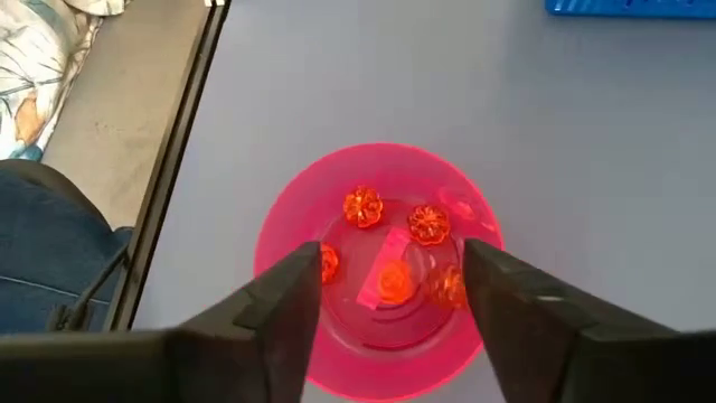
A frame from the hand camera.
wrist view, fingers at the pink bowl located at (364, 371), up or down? down
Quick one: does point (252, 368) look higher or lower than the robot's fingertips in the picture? lower
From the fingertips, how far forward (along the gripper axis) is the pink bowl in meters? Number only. 0.04
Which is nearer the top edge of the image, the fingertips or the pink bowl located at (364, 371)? the fingertips
